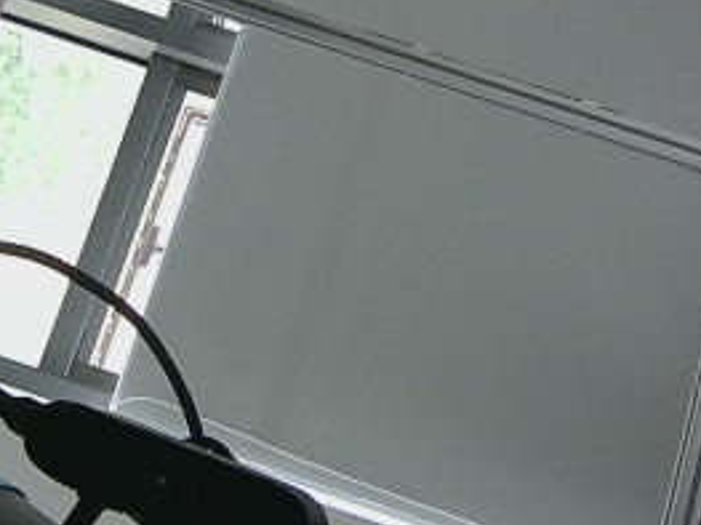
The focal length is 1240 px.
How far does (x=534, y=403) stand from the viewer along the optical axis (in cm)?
263.2

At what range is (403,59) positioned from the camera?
144.1 cm

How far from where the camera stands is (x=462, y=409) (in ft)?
8.574

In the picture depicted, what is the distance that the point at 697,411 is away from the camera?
1.432 meters

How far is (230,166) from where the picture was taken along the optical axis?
2.613 metres

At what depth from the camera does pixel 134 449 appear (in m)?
0.346

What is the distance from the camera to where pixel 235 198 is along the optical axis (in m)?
2.607

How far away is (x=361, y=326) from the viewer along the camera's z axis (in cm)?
260.8
